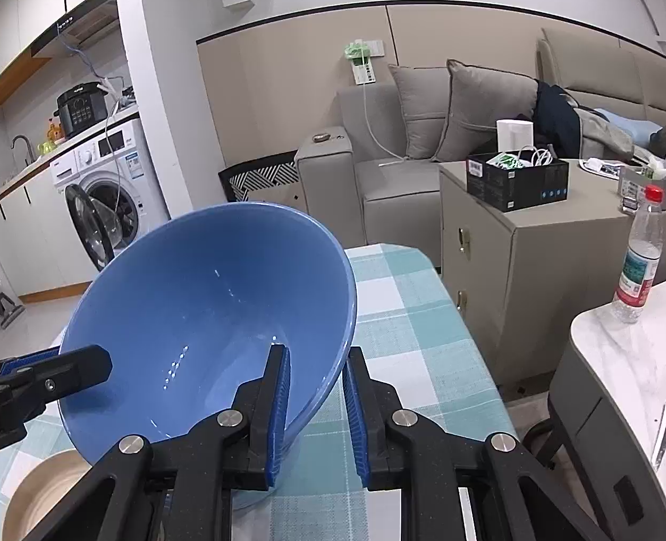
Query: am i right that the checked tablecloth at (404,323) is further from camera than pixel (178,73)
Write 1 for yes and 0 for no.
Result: 0
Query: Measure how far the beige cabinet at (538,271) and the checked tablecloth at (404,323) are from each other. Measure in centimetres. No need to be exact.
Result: Straight line: 29 cm.
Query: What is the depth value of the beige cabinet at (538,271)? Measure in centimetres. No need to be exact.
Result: It's roughly 47 cm from the lens.
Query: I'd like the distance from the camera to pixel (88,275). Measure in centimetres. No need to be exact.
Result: Maybe 157 cm.
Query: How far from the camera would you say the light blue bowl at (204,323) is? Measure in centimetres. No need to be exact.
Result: The camera is 20 cm from the light blue bowl at (204,323).
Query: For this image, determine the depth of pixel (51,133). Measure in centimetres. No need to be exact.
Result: That's 139 cm.
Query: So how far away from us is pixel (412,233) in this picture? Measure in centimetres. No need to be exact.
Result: Around 109 cm.
